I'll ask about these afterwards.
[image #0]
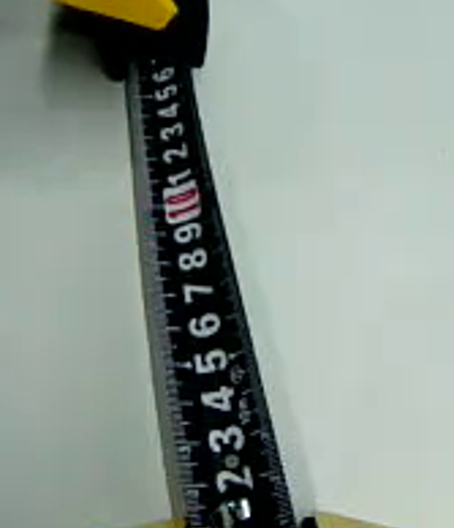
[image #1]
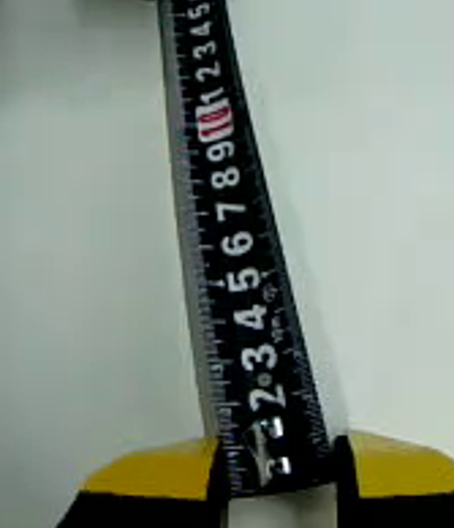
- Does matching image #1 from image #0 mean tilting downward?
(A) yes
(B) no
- A
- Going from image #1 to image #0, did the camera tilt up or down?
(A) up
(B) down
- A
